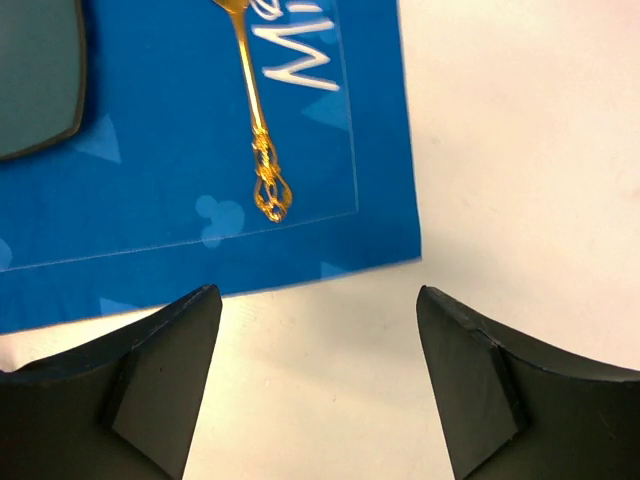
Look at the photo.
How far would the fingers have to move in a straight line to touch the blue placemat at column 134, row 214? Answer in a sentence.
The Euclidean distance from the gripper fingertips to the blue placemat is 0.172 metres.
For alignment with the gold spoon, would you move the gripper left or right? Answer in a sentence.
To reach the gold spoon, the hand has to go left.
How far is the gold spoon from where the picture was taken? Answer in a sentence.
The gold spoon lies at roughly 0.272 metres from the camera.
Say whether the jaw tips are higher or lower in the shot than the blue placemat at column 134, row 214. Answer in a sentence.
In the shot, the jaw tips appear lower than the blue placemat at column 134, row 214.
